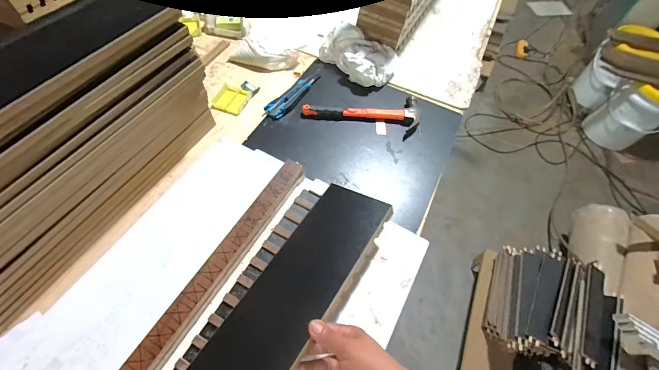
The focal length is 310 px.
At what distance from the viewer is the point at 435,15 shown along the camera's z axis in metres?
0.903

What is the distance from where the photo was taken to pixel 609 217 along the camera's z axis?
120.0 centimetres

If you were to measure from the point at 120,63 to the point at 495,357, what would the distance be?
51.29 inches

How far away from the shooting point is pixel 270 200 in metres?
0.511

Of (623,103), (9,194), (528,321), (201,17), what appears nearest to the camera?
(9,194)

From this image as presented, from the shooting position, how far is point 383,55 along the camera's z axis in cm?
73.0

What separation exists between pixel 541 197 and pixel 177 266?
1.634 meters

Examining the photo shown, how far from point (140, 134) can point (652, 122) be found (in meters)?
2.083

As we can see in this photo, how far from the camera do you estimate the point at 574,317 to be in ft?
3.070

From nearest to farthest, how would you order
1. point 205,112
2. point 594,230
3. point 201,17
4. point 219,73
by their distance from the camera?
point 205,112, point 219,73, point 201,17, point 594,230

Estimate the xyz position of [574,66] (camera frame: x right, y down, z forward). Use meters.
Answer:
(1.520, -0.734, 1.946)

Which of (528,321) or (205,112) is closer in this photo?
(205,112)

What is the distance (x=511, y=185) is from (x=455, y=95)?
1059mm

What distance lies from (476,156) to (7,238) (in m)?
1.683

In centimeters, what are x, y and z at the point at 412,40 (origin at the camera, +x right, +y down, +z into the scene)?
(21.9, -38.3, 82.8)

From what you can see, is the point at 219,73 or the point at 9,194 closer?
the point at 9,194

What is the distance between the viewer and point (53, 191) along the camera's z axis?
0.412m

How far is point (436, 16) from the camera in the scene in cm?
90.5

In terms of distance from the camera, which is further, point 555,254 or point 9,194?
point 555,254

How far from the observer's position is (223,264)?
453 mm

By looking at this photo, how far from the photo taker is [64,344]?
0.413 metres

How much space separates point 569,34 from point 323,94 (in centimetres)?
236.0

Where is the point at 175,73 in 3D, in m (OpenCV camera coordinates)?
(-0.243, -0.176, 0.497)
